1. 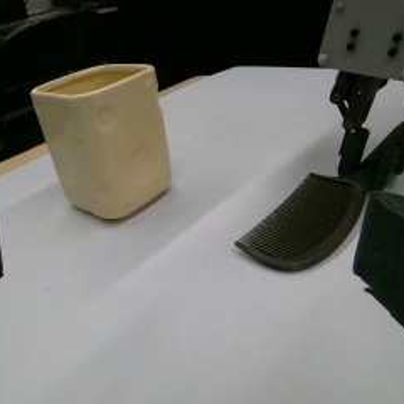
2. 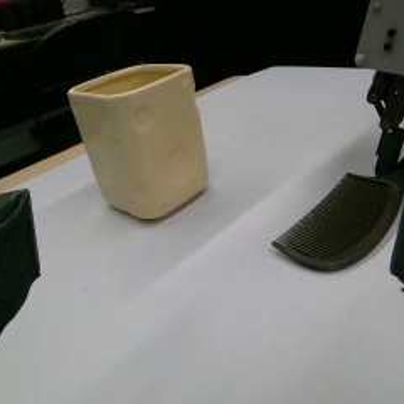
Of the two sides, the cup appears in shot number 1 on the left.
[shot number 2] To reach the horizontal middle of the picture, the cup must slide right.
